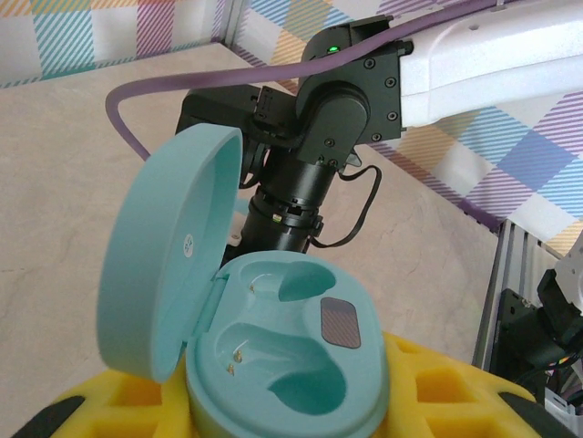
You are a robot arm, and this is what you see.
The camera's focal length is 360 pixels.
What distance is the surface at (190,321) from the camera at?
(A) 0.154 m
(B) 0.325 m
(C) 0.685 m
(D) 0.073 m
D
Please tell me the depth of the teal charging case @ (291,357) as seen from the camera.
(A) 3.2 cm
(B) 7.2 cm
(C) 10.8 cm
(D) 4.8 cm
B
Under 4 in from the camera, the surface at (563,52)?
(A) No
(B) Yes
A
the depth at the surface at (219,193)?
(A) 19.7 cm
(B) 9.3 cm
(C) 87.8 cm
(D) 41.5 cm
B
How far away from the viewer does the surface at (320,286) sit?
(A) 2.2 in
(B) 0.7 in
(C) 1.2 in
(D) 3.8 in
D
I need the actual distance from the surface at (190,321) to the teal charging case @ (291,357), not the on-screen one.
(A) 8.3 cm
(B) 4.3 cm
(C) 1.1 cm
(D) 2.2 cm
D
